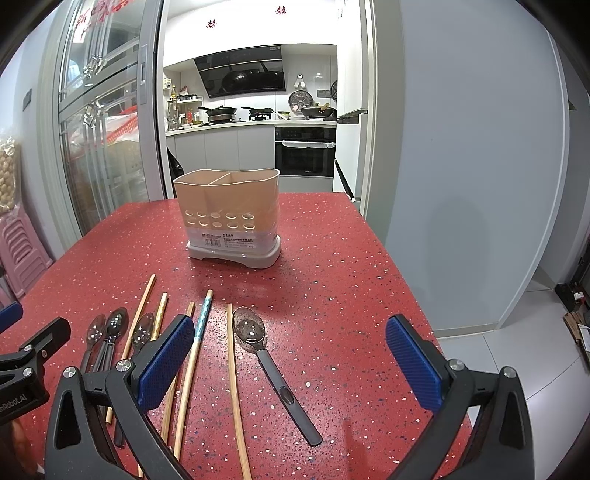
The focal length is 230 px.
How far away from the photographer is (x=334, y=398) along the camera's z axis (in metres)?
0.168

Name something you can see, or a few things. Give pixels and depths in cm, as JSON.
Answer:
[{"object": "lone spoon", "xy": [254, 332], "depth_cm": 23.0}, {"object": "blue-patterned chopstick", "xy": [202, 321], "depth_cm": 23.7}, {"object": "beige two-compartment utensil holder", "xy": [231, 218], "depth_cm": 30.0}]

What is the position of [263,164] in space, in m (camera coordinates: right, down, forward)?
(-0.228, -0.793, 1.951)

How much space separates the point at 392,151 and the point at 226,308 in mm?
475

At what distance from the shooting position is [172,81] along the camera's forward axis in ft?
5.783

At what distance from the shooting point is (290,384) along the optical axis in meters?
0.182

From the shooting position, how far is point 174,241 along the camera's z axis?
40.9cm

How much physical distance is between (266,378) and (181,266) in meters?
0.232

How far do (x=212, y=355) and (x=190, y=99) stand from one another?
270.9 cm

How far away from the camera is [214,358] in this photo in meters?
0.204

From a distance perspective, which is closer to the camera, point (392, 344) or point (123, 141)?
point (392, 344)

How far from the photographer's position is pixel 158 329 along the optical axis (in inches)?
8.79

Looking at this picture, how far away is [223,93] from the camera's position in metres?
1.983

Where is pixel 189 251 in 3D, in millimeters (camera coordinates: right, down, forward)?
(-164, -1, 352)

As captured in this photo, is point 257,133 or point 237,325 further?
point 257,133

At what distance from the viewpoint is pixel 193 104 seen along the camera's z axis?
201.2 cm

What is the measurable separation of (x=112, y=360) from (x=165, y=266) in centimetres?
18.8

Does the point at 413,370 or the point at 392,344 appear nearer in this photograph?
the point at 413,370
